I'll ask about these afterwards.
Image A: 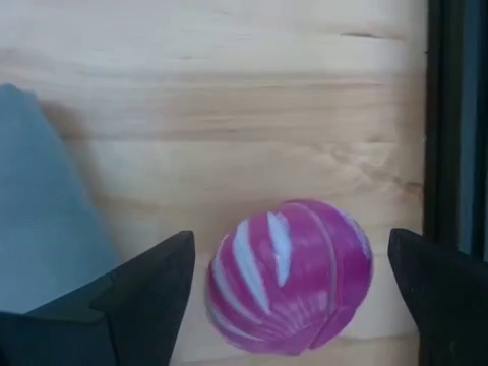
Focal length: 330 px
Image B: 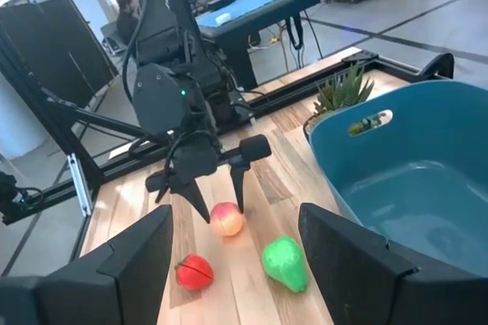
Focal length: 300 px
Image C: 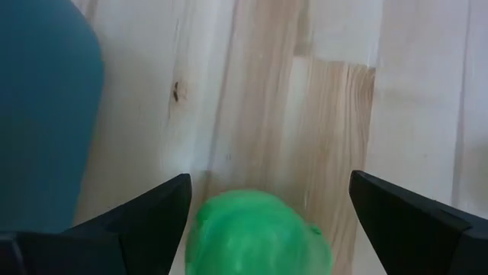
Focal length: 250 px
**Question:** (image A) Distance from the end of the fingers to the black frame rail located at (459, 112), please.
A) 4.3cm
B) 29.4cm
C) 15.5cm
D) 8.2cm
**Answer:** D) 8.2cm

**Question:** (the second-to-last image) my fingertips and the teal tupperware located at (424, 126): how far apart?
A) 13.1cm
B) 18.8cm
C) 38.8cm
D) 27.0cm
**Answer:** C) 38.8cm

